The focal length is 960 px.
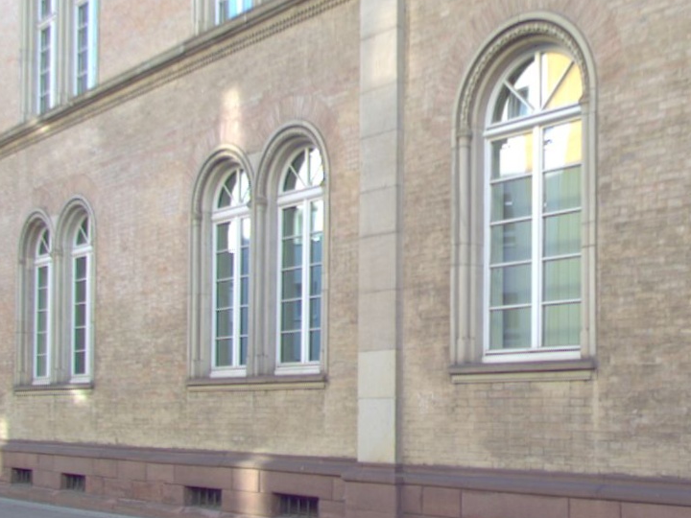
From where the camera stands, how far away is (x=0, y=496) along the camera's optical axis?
16.0 m

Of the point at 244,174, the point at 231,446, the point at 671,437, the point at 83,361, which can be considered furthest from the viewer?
the point at 83,361

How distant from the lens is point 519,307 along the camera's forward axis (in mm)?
8154

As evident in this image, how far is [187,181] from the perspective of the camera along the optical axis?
41.7ft

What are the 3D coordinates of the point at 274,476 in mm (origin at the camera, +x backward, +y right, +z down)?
(-10524, -775, 2331)

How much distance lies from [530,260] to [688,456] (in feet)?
7.46

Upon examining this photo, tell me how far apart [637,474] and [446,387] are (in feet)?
6.81

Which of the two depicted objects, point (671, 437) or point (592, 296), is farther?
point (592, 296)

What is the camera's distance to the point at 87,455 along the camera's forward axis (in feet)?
45.8

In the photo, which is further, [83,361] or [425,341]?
[83,361]

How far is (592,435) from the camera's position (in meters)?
7.12

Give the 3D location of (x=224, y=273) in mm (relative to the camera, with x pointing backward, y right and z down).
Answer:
(-12532, -1523, 206)

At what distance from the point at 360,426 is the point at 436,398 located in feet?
4.76

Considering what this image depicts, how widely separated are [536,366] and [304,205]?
4.29m

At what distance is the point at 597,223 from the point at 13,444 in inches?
469

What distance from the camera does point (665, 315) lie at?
678 cm

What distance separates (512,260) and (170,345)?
5.46 m

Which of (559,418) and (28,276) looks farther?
(28,276)

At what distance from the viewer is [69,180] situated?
1537 centimetres

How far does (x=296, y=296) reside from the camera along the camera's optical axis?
11.6 metres

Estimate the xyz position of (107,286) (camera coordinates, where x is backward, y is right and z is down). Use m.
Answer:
(-14.15, -3.36, 0.41)

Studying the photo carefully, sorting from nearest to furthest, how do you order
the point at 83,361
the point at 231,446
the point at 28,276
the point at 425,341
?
the point at 425,341 < the point at 231,446 < the point at 83,361 < the point at 28,276

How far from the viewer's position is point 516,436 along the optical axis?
7.71m
